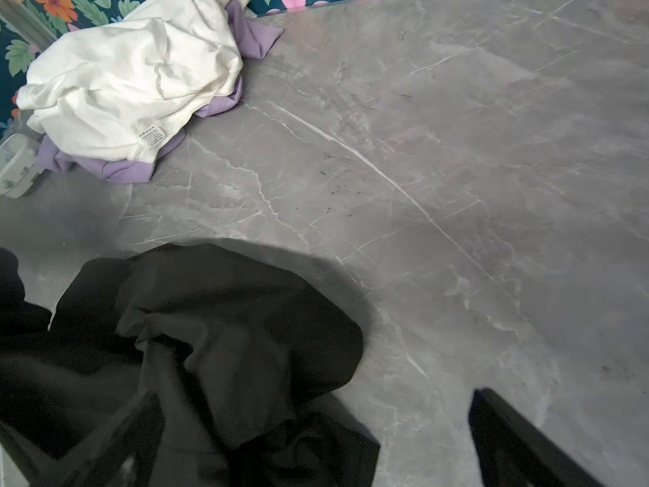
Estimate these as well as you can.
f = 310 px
Depth of the fabric at (232, 342) from the viewer?
[A] 35.5 cm
[B] 20.7 cm
=> [B] 20.7 cm
Let me know whether the point at (640, 398) is farther from the camera than 50 cm.
[A] No
[B] Yes
=> [A] No
what is distance of the point at (448, 29) to the camera
[A] 22.7 cm
[B] 13.3 cm
[C] 38.9 cm
[D] 7.8 cm
=> [C] 38.9 cm
Need the closer of the point at (564, 145) and the point at (85, 24) to the camera.
[A] the point at (85, 24)
[B] the point at (564, 145)
=> [B] the point at (564, 145)
